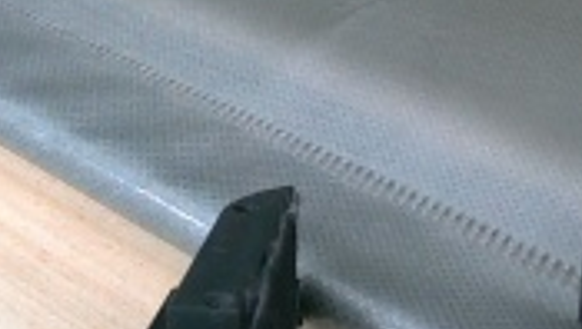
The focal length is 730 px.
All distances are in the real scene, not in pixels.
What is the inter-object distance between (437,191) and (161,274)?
50 mm

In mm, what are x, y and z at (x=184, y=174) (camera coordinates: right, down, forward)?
(-18, 2, 131)

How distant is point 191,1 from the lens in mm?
166

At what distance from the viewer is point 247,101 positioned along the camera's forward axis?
136 millimetres

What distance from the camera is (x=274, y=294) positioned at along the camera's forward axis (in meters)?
0.081

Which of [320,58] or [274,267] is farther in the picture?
[320,58]

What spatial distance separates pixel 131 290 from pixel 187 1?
70mm

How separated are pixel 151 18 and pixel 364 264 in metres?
0.084

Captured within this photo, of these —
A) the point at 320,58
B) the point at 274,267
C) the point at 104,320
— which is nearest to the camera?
the point at 274,267

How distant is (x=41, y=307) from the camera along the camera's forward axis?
5.07 inches

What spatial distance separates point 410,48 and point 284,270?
73mm

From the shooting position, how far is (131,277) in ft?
0.423

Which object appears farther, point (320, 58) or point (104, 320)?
point (320, 58)

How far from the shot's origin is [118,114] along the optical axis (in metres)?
0.152

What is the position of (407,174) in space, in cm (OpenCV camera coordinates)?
(1.9, 0.2, 11.5)

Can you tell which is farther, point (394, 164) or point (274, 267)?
point (394, 164)

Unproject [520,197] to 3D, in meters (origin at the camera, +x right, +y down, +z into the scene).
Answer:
(0.034, 0.005, 0.105)

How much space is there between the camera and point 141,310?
12.5 centimetres

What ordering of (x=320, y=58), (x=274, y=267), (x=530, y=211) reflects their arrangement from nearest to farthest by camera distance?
(x=274, y=267) < (x=530, y=211) < (x=320, y=58)

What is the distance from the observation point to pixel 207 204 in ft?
0.403

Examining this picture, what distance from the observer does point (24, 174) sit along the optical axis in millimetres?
148

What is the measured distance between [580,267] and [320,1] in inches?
3.44
